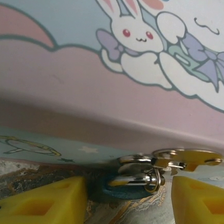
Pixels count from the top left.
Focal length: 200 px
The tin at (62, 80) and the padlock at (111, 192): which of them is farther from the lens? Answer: The padlock is the farther one.
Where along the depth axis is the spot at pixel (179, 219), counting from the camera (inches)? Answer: Roughly 3.1 inches from the viewpoint.
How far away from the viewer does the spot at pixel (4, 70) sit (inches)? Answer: 1.4 inches or so.
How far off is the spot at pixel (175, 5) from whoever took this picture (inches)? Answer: About 2.3 inches from the camera.
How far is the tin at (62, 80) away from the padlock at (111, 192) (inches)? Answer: 2.4 inches or so.
